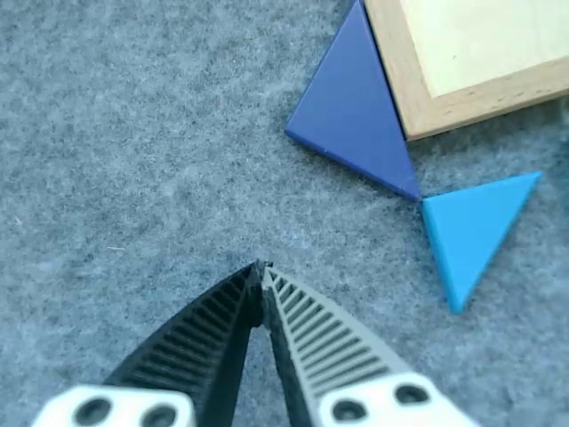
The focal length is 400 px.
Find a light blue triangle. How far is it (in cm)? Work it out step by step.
Position in the image: (471, 227)
Edges: (424, 199), (500, 244)
Size in pixels = √((500 − 424)² + (244 − 199)²) = 88 px
Actual size ≈ 2.4 cm
Depth = focal length × actual size ÷ size in pixels = 400 × 2.4 ÷ 88 = 10.9 cm
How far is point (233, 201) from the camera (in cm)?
13.6
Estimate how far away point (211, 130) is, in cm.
13.9
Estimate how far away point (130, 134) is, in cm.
14.4
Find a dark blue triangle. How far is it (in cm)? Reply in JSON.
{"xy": [356, 116], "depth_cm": 12.2}
